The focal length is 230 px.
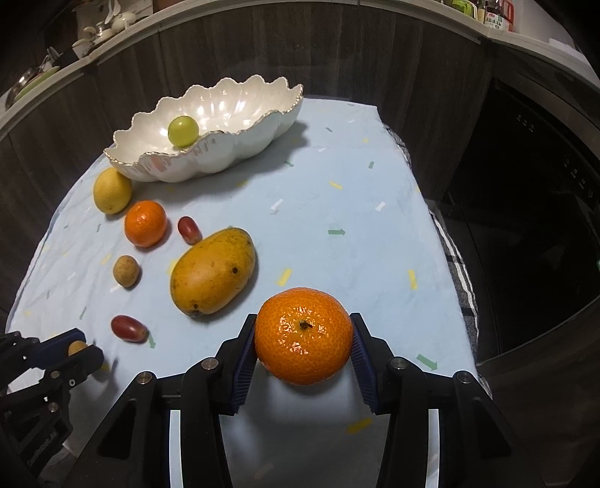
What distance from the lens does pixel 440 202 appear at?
0.754 m

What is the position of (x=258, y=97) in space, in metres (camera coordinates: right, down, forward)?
(-0.076, -0.269, 0.311)

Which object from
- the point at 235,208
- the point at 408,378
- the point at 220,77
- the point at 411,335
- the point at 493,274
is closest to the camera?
the point at 408,378

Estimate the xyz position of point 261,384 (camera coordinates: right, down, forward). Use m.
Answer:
(-0.026, 0.076, 0.125)

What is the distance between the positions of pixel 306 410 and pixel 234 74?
0.770 meters

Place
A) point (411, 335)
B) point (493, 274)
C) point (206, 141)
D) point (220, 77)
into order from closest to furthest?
1. point (411, 335)
2. point (206, 141)
3. point (493, 274)
4. point (220, 77)

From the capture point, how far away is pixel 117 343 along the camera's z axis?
0.130 metres

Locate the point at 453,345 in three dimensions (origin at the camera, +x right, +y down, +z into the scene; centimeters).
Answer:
(10.2, 5.9, 12.7)

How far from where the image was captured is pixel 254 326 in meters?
0.105

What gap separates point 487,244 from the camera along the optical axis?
48.3 centimetres

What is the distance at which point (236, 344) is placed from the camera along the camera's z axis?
0.091m

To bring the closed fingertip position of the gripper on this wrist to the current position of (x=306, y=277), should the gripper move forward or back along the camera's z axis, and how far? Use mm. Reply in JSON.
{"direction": "forward", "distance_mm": 38}

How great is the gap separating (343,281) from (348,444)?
4.35 inches

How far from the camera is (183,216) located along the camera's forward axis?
0.624 ft

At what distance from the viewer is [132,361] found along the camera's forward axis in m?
0.124

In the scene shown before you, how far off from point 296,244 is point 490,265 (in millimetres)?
571

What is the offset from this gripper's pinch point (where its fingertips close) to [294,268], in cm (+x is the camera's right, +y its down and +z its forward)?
(-0.8, -3.0, 4.2)

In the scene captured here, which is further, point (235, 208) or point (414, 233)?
point (235, 208)

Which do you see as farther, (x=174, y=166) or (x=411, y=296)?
(x=174, y=166)

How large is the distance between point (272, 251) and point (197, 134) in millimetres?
236

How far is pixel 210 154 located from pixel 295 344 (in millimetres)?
185

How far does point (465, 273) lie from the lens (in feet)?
0.573

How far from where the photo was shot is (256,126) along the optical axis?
190mm

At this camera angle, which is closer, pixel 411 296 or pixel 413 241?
pixel 411 296

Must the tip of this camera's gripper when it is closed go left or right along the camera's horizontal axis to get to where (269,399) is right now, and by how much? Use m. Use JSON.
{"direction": "left", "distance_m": 0.022}

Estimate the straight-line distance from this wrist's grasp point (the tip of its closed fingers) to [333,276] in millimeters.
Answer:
49

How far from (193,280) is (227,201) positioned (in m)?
0.113
